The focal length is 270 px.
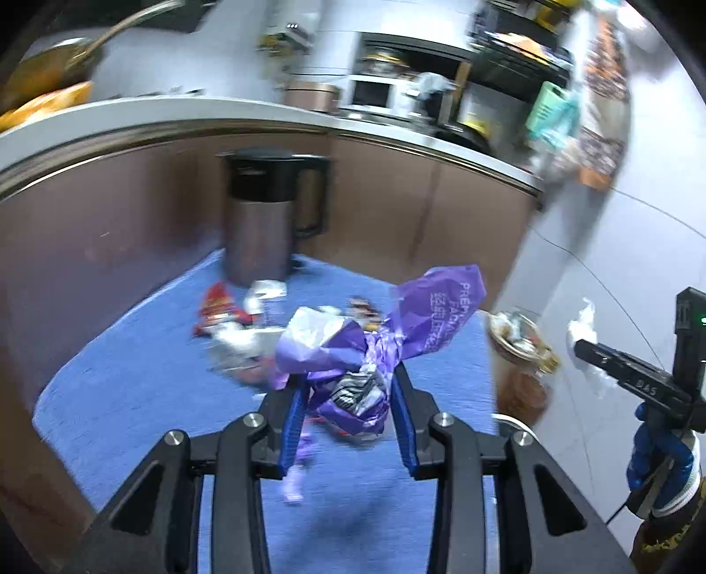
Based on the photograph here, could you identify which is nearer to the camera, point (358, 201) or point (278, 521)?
point (278, 521)

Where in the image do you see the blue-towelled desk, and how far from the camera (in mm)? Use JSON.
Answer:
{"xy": [132, 375], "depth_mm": 266}

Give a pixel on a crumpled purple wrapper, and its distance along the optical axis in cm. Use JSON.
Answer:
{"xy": [375, 345], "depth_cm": 11.1}

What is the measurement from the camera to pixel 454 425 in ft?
0.230

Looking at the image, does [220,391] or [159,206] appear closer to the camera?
[220,391]

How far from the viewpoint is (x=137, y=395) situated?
0.246 m

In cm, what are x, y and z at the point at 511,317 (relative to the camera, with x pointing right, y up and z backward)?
(61.7, -7.7, -89.5)

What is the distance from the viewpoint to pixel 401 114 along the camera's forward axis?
1260mm

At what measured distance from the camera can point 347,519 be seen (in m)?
0.196

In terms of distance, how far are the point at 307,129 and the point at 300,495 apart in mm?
945

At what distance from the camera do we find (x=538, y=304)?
36.20 inches

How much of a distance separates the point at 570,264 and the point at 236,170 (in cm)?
110.0

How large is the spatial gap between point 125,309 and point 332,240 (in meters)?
0.993

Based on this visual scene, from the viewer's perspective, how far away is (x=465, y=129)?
0.916 m

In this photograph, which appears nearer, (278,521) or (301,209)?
(278,521)

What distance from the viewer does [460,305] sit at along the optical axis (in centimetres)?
11.8

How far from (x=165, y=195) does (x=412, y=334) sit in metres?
0.470

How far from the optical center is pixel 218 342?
1.036ft

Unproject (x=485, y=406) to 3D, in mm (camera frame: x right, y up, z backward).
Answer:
(196, -159, -333)
